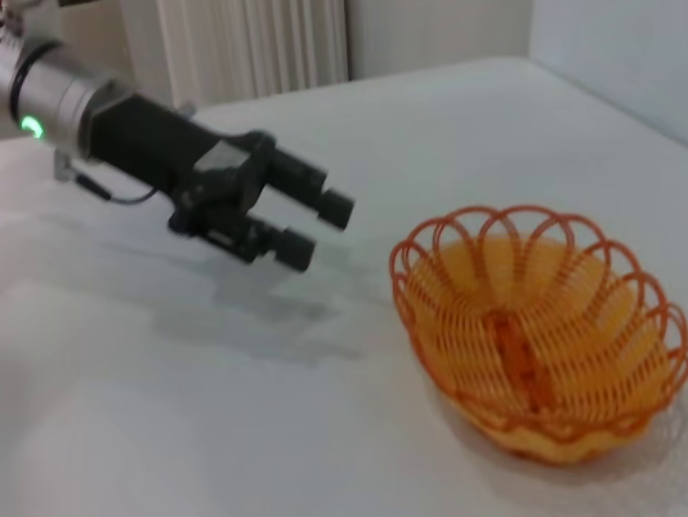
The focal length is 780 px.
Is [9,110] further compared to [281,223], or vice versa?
[281,223]

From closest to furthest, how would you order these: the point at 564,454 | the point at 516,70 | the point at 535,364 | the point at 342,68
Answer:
the point at 564,454 < the point at 535,364 < the point at 516,70 < the point at 342,68

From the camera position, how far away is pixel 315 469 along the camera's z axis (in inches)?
13.82

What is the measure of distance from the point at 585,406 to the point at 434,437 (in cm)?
7.2

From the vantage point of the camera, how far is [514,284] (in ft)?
1.452

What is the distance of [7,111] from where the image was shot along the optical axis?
1.430 feet

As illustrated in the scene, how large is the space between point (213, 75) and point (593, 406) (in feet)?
5.453

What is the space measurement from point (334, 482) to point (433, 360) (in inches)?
3.25

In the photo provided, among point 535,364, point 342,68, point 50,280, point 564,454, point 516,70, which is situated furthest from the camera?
point 342,68

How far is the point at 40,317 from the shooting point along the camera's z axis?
18.55 inches

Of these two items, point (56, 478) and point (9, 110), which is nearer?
point (56, 478)

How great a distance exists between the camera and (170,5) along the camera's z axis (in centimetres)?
179.7

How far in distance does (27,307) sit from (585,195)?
38.2cm

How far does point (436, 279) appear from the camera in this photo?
43.5 centimetres

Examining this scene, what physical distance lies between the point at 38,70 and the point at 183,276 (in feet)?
0.486

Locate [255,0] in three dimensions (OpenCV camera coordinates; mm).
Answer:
(-201, -587, 1801)

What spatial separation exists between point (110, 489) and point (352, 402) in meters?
0.120

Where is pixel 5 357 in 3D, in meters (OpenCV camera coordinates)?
(-0.189, 0.056, 0.439)

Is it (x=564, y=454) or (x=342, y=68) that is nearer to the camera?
(x=564, y=454)

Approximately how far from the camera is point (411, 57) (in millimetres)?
1519

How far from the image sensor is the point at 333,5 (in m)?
1.849

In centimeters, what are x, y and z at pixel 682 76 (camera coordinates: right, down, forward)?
(26.0, -13.9, 60.9)

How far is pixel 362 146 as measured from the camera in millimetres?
660
